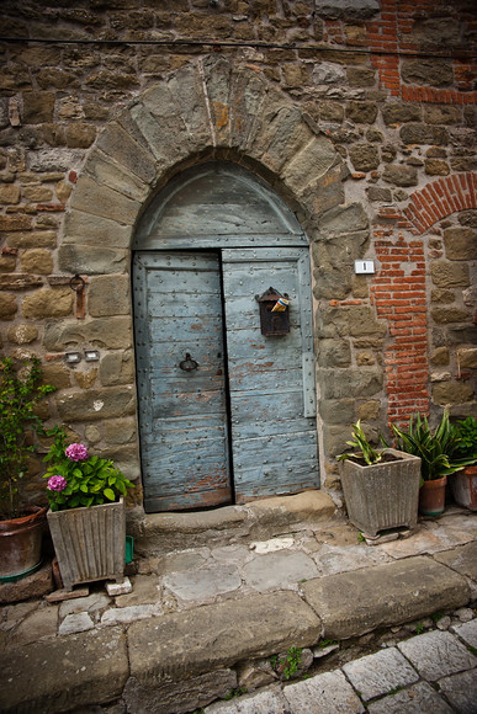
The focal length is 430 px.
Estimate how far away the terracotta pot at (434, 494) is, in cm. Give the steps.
Edges: (433, 479), (431, 516)
Actual size ~ 29.7 cm
Size in the image = sqrt((433 - 431)**2 + (516 - 479)**2) = 37 px
Distance = focal length * actual size / size in the image = 430 * 29.7 / 37 = 345.2 cm
